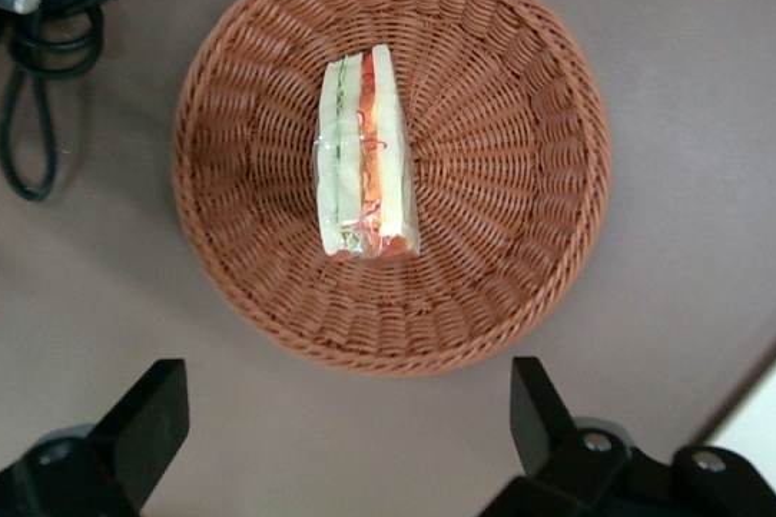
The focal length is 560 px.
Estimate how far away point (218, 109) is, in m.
0.389
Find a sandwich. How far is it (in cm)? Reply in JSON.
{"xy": [367, 155], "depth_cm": 32.9}
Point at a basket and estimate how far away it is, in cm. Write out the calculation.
Location: (503, 162)
Edge pixels: (172, 159), (610, 159)
Size in pixels = 610 − 172 = 438 px
Real size ≈ 29.3 cm
Depth = focal length × real size / size in pixels = 560 × 29.3 / 438 = 37.5 cm
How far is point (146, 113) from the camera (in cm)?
42.9
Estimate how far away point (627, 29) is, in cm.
40.4
